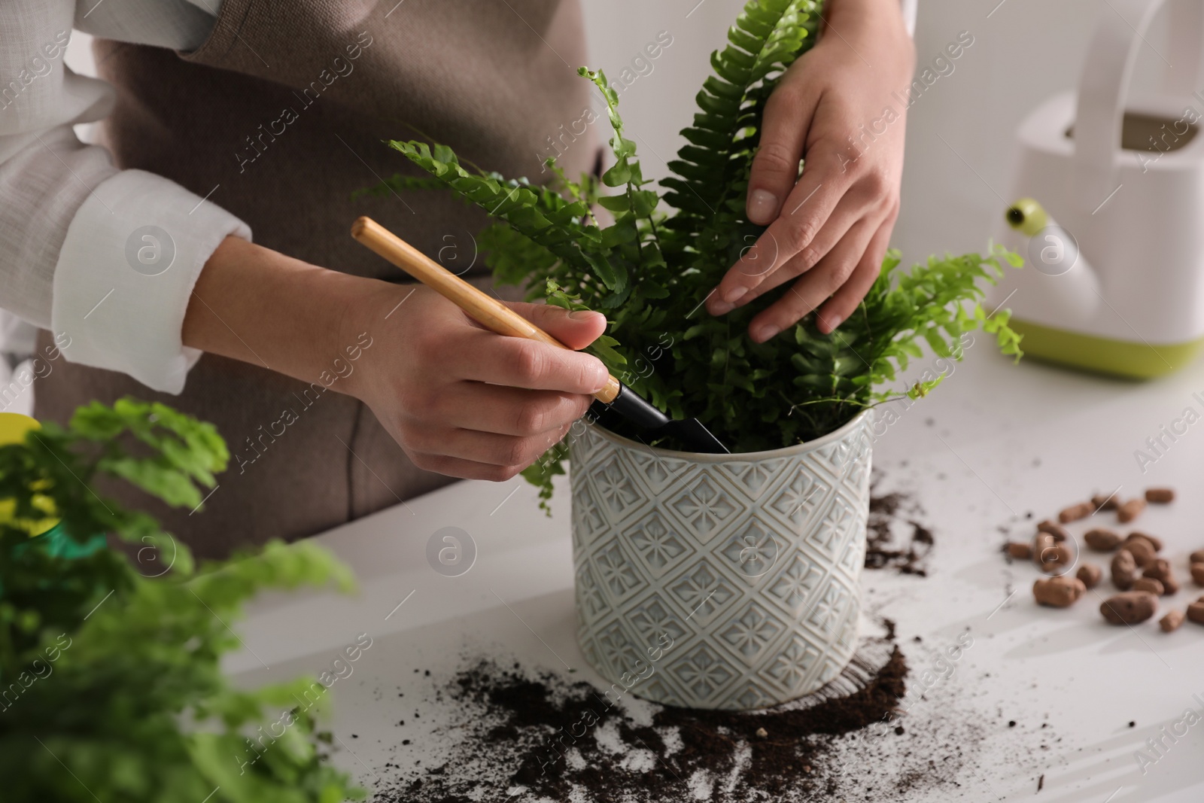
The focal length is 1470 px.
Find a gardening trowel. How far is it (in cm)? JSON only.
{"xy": [529, 330], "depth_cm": 59.8}
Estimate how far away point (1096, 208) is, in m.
0.943
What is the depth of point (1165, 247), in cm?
92.9
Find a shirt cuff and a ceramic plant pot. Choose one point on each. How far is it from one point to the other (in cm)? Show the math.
Shirt cuff: pixel (135, 276), depth: about 65.8 cm
Ceramic plant pot: pixel (720, 566), depth: about 65.3 cm
Gap across the image: about 29.3 cm
Depth gap = 65.8 - 65.3 = 0.5 cm
Straight-line distance = sqrt(gap across the image^2 + depth gap^2) = sqrt(29.3^2 + 0.5^2) = 29.3 cm
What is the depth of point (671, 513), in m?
0.647
